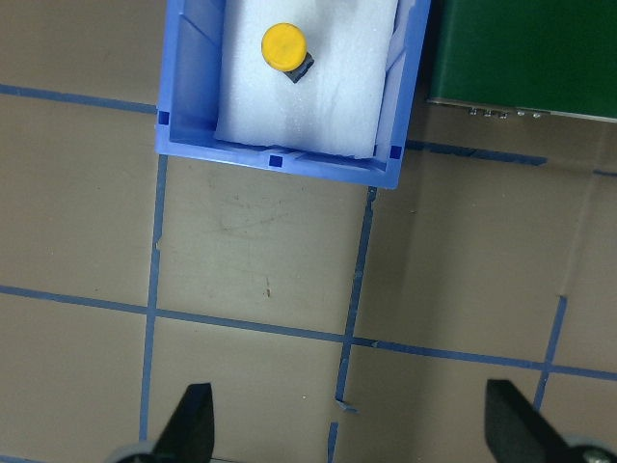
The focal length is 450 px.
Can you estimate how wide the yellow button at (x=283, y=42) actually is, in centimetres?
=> About 3.8 cm, judging by the image.
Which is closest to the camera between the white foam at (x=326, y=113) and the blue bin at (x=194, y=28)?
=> It's the blue bin.
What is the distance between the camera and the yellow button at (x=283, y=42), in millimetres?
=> It's 377 mm away.
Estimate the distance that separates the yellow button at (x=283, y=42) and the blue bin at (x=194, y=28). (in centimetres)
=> Just about 7.8 cm.
